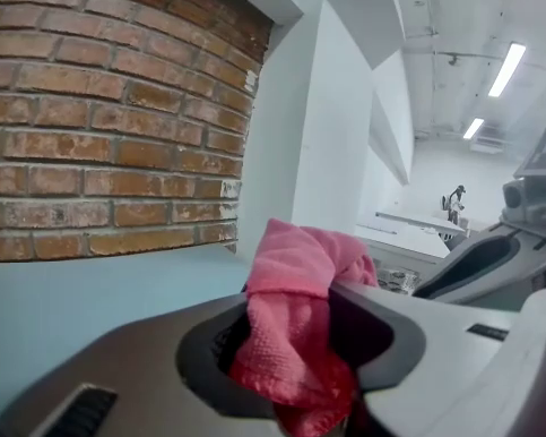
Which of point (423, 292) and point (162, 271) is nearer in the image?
point (423, 292)

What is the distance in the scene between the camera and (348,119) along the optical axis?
1.386ft

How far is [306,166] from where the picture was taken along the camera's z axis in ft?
1.123

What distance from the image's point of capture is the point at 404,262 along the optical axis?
50.4 cm

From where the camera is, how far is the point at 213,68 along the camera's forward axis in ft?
1.007

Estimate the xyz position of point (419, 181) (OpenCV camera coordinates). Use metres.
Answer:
(3.919, -0.929, 3.553)

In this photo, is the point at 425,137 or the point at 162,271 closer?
the point at 162,271

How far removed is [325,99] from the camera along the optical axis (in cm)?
32.9

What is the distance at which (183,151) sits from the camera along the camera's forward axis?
1.091ft

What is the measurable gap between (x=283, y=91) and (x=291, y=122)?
96 millimetres

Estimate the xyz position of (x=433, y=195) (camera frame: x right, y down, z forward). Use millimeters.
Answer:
(4180, -534, 3338)

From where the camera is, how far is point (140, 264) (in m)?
0.284

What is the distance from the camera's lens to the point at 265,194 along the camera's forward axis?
400 millimetres

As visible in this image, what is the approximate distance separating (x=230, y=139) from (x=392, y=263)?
0.670m

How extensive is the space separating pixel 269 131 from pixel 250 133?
0.075 meters

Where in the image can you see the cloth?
(299,326)

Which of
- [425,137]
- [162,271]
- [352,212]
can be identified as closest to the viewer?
[162,271]

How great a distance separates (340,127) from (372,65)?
420 mm
